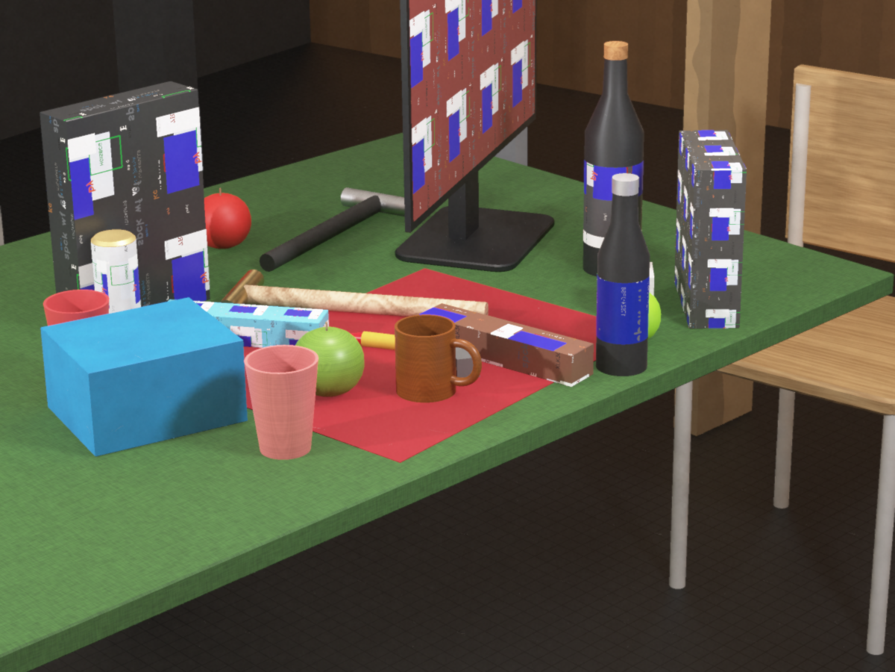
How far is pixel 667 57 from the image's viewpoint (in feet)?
20.945

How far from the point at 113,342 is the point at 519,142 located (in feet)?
9.114

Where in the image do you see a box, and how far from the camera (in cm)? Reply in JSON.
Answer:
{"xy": [709, 228], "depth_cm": 246.7}

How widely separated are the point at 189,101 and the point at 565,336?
55.1 centimetres

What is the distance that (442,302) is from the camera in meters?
2.539

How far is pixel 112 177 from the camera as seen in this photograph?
8.100 feet

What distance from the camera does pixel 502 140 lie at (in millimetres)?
2865

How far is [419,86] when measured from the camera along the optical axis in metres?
2.520

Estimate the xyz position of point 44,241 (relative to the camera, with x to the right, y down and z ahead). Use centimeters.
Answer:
(-55.5, -13.0, 284.0)

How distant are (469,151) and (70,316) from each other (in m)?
0.659

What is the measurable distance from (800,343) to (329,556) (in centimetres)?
94.1

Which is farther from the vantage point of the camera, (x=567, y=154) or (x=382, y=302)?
(x=567, y=154)

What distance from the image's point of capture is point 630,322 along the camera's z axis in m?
2.359

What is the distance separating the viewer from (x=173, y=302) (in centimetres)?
234.9

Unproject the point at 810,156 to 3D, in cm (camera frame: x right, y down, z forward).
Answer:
(64.0, -31.6, 363.7)

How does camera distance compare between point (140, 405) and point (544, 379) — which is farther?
point (544, 379)

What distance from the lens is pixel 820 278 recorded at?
2670mm
